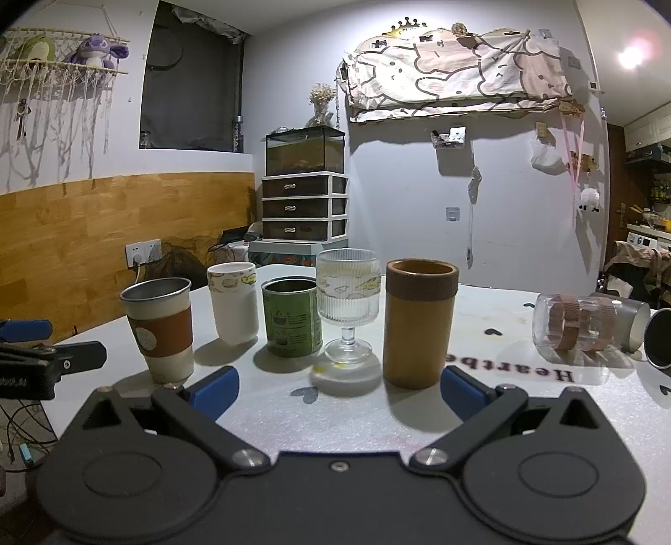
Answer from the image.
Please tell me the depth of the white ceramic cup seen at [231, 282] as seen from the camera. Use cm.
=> 36.7 cm
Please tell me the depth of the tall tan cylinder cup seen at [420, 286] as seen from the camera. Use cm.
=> 27.4 cm
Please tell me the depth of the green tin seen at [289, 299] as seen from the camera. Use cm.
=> 35.3 cm
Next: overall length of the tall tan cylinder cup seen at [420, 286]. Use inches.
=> 5.3 in
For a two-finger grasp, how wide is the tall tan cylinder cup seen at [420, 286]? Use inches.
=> 2.6 in
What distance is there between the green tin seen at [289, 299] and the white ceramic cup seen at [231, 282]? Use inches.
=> 3.1 in
